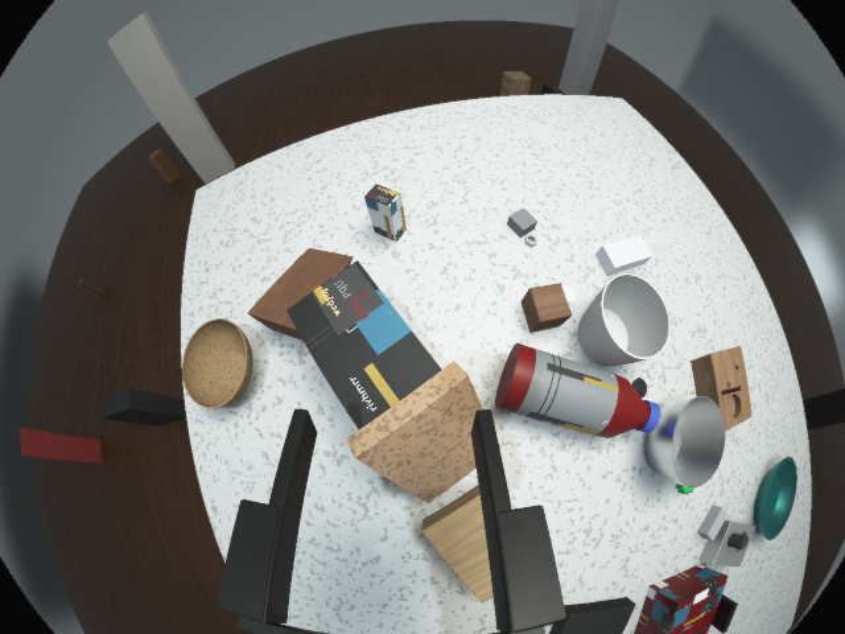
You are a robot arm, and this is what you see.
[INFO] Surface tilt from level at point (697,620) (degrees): 0°
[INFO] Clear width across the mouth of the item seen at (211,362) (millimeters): 90 mm
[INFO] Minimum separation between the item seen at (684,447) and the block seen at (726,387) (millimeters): 30 mm
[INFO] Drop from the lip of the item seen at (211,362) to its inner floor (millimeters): 36 mm
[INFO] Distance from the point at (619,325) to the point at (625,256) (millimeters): 81 mm
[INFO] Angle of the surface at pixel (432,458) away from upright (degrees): 33°
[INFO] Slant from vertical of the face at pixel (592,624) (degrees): 90°
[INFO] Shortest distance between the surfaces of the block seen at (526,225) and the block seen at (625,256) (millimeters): 81 mm
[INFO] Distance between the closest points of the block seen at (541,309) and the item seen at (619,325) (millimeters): 16 mm
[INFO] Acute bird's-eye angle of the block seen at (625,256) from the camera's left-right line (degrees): 16°
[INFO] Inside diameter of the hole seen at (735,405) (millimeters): 29 mm
